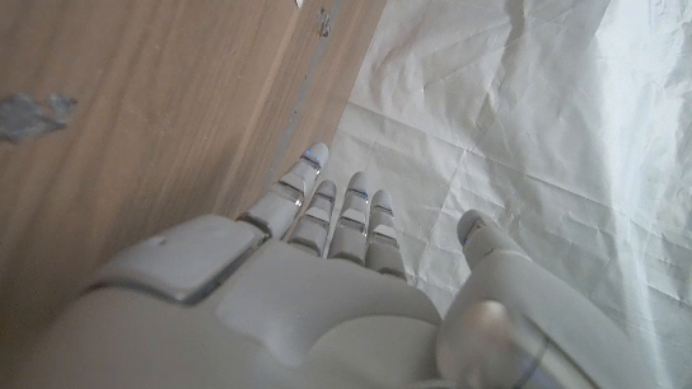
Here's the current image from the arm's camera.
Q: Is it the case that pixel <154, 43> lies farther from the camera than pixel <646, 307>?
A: no
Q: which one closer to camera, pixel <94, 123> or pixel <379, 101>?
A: pixel <94, 123>
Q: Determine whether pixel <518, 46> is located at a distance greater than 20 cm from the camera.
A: yes
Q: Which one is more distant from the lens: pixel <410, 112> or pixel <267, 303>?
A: pixel <410, 112>
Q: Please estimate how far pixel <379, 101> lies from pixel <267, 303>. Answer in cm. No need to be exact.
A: 52 cm
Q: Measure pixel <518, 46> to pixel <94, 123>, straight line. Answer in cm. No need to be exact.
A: 58 cm
